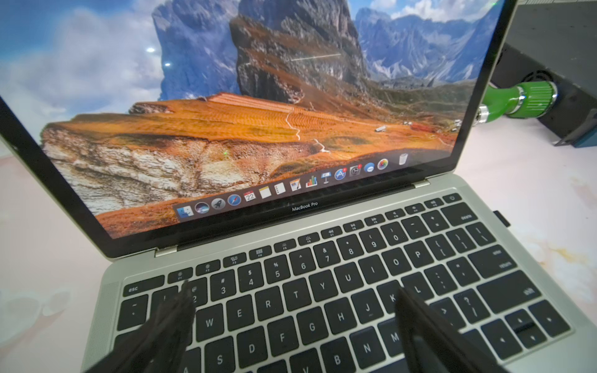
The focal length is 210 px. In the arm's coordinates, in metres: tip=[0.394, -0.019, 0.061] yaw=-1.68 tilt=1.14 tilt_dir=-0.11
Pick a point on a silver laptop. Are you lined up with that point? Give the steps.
Silver laptop: pixel (243, 140)
Going straight down, the gripper lands at: (296, 317)
Error right in the image: about -0.032 m
Error up in the image: about 0.082 m
Image right, in the arm's axes = (cos(yaw), sin(yaw)) = (cos(-1.68), sin(-1.68)) = (-0.109, -0.994)
Image up, in the arm's axes = (-sin(yaw), cos(yaw)) = (0.994, -0.109)
Move = error right * image right + error up * image up = -0.032 * (-0.109, -0.994) + 0.082 * (0.994, -0.109) = (0.085, 0.023) m
New position = tip + move = (0.394, -0.019) + (0.085, 0.023) = (0.479, 0.004) m
Distance to move = sqrt(0.085^2 + 0.023^2) = 0.088 m
Lined up (within 0.02 m)? 0.088 >= 0.02, so no
